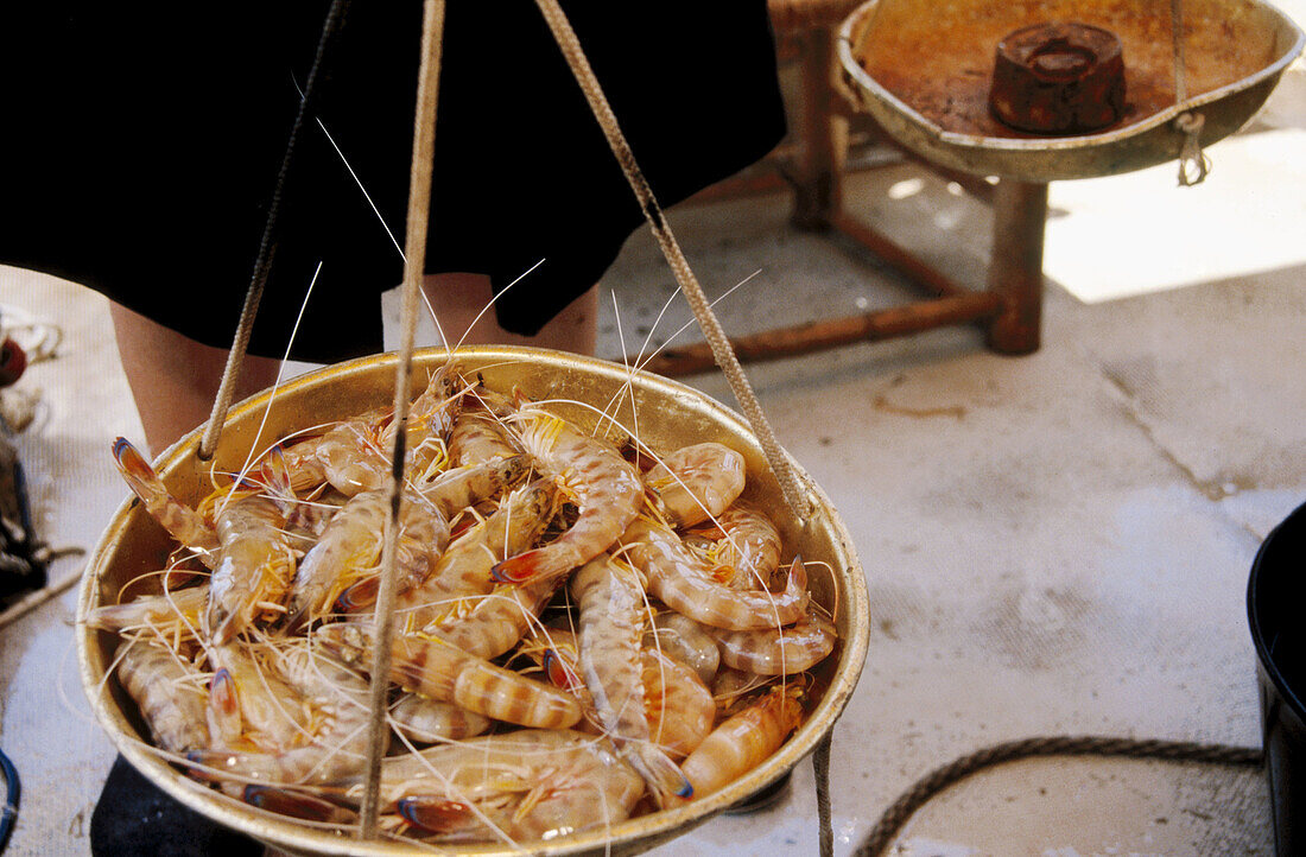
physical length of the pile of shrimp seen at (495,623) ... 0.352 meters
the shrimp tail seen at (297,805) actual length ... 0.050 meters
